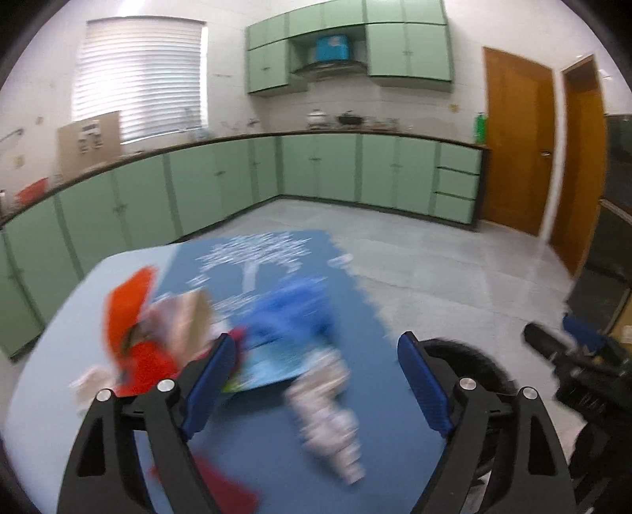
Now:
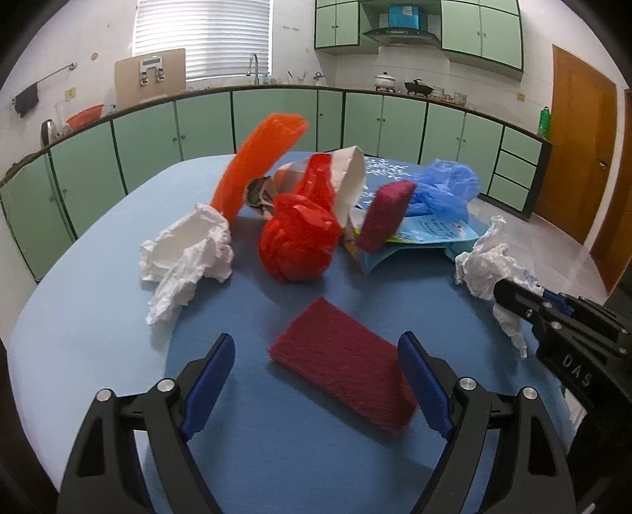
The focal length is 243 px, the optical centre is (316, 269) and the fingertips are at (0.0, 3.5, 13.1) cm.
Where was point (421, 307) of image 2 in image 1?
[260, 441]
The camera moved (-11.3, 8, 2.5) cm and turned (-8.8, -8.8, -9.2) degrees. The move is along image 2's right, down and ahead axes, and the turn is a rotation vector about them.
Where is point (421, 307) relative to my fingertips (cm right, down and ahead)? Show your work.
Same point in image 1: (260, 441)
Lens distortion: too large to triangulate
Depth ≈ 16.4 cm
Right of the camera ≈ 7.7 cm
Down from the camera ≈ 2.8 cm
Offset = (right, down, depth) - fingertips = (7.7, 2.8, 16.4) - (0.0, 3.5, 13.1) = (7.7, -0.7, 3.3) cm
Between the fingers? no
